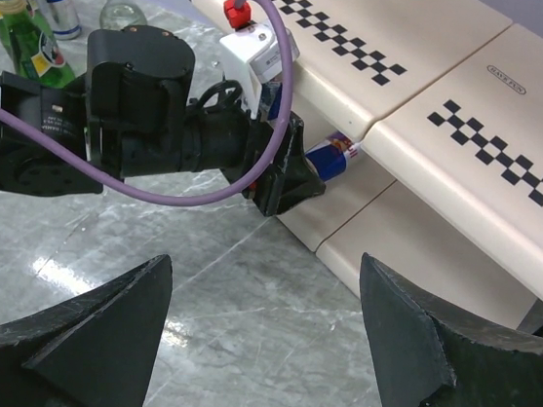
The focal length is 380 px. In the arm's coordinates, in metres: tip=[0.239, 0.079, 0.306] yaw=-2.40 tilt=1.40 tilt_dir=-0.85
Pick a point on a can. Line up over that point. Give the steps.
Can: at (331, 156)
Going straight down, the gripper lands at: (249, 376)
Error right in the picture ~ 0.092 m
Error up in the picture ~ 0.253 m
Picture right, in the arm's axes = (cos(yaw), sin(yaw)) = (cos(-2.40), sin(-2.40)) = (-0.737, -0.675)
Picture up, in the arm's axes = (-sin(yaw), cos(yaw)) = (0.675, -0.737)
Move = error right * picture right + error up * picture up = 0.092 * (-0.737, -0.675) + 0.253 * (0.675, -0.737) = (0.103, -0.249) m
New position = tip + move = (0.239, 0.079) + (0.103, -0.249) = (0.342, -0.170) m
Distance to move = sqrt(0.103**2 + (-0.249)**2) = 0.269 m
Lined up before the move (within 0.02 m)? 0.269 >= 0.02, so no
